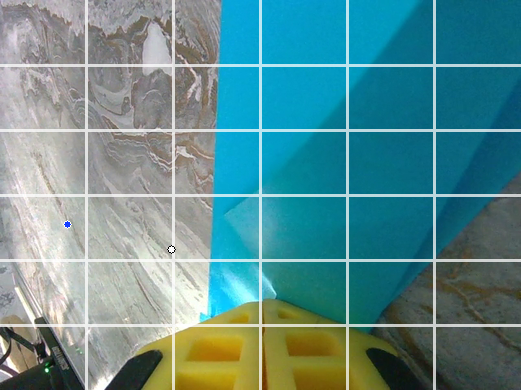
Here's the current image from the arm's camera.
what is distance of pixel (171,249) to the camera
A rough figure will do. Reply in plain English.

Its depth is about 13 centimeters.

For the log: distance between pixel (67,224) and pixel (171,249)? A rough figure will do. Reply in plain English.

Somewhere around 16 centimeters.

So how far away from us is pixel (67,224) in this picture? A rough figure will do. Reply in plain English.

Its depth is about 24 centimeters.

